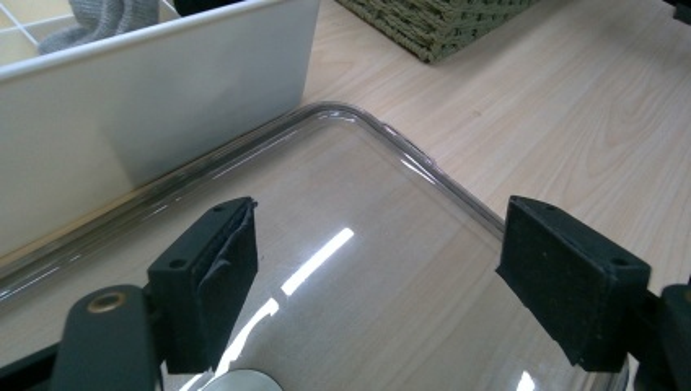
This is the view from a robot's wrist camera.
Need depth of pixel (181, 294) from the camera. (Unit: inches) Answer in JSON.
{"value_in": 2.5}
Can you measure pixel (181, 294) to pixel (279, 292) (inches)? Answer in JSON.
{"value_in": 3.5}
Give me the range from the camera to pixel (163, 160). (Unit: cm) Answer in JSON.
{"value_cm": 15.9}
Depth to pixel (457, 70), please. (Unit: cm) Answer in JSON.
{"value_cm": 26.6}
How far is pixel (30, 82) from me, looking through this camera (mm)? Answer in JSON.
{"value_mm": 98}
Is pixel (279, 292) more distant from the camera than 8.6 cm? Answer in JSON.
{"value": true}
